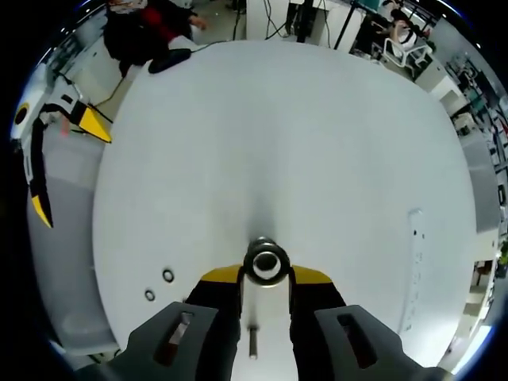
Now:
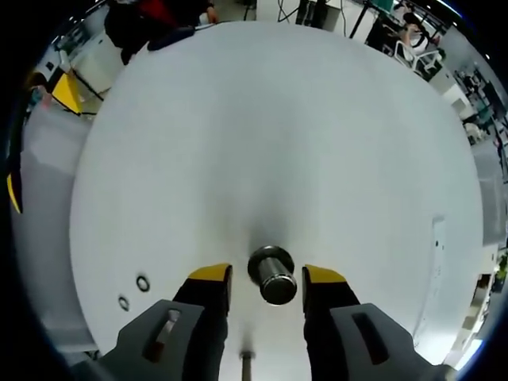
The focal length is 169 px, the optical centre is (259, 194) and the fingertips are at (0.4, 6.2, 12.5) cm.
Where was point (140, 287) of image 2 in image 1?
[166, 279]
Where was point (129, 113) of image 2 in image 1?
[139, 133]
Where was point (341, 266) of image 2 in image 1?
[323, 258]
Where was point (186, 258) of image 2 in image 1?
[201, 253]
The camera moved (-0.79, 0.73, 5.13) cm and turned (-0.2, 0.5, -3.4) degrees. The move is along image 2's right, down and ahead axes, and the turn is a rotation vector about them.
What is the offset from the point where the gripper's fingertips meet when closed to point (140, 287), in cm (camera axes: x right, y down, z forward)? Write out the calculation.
Same point in image 1: (166, 279)
Lens distortion: too large to triangulate
Estimated depth ~ 12.5 cm
Right of the camera ~ -12.6 cm
Down from the camera ~ 9.8 cm
Offset = (right, down, depth) - fingertips = (-12.6, 9.8, 12.5) - (0.4, 6.2, 12.5) = (-13.0, 3.6, 0.0) cm
If I closed now, would that point be between the fingertips? no
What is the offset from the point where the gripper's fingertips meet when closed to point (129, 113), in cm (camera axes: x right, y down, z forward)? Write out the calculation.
Same point in image 1: (139, 133)
Lens distortion: too large to triangulate
Estimated depth ~ 16.6 cm
Right of the camera ~ -18.6 cm
Down from the camera ~ -11.7 cm
Offset = (right, down, depth) - fingertips = (-18.6, -11.7, 16.6) - (0.4, 6.2, 12.5) = (-19.0, -17.9, 4.1) cm
If I closed now, would that point be between the fingertips? no
